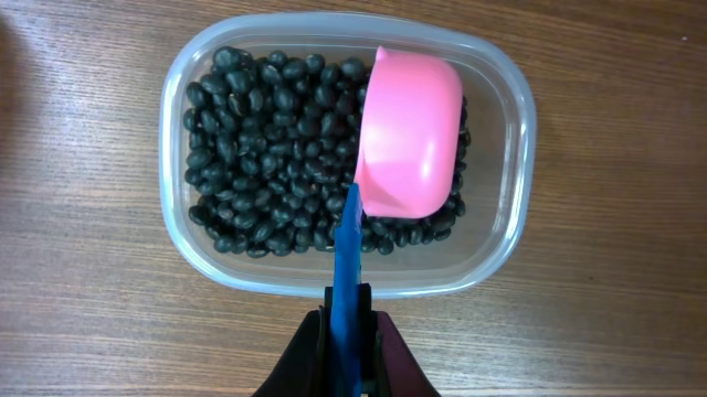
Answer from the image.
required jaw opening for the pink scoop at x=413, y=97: 3.8 cm
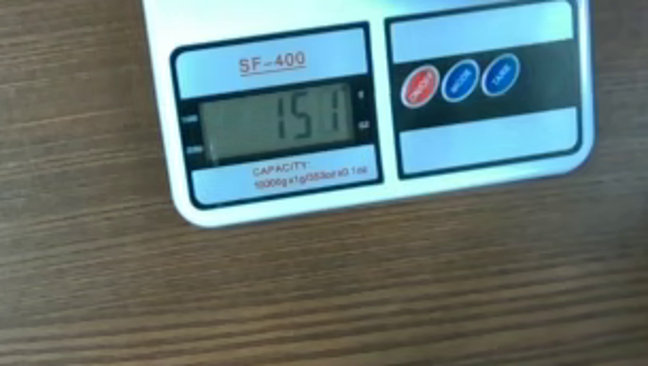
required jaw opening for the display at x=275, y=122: 2.0 cm
